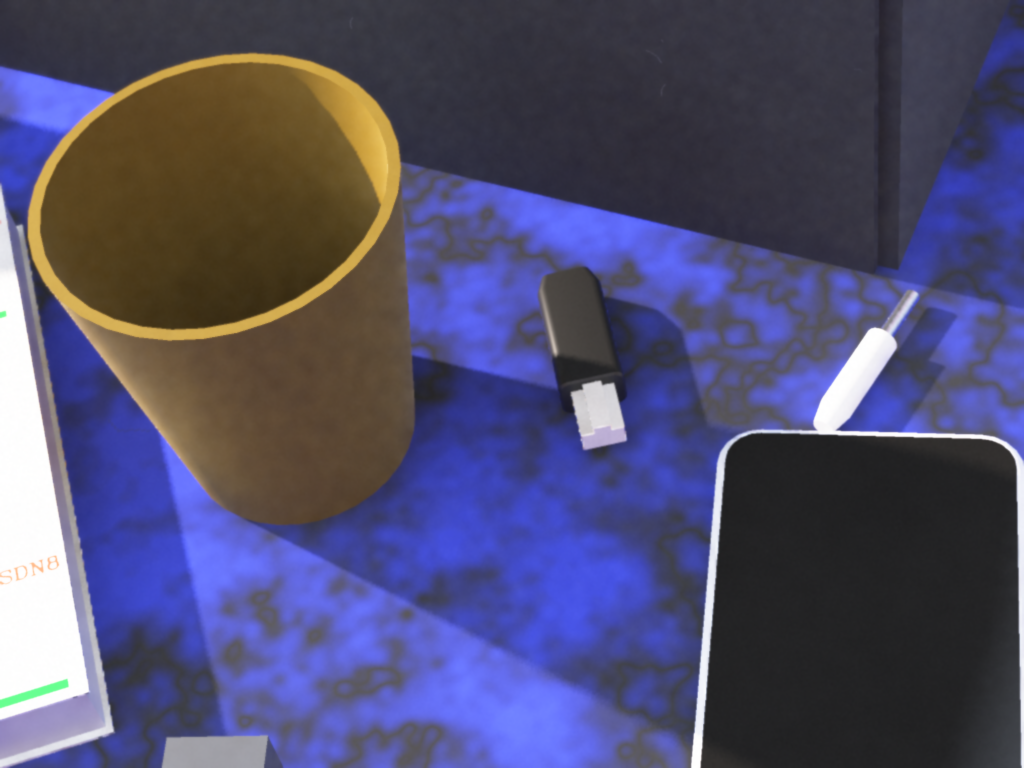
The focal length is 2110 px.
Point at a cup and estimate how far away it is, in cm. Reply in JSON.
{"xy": [234, 241], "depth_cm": 56.6}
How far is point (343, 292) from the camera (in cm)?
48.4
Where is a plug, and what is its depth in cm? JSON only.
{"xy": [584, 354], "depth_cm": 56.4}
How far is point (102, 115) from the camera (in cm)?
52.2
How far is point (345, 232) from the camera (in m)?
0.56
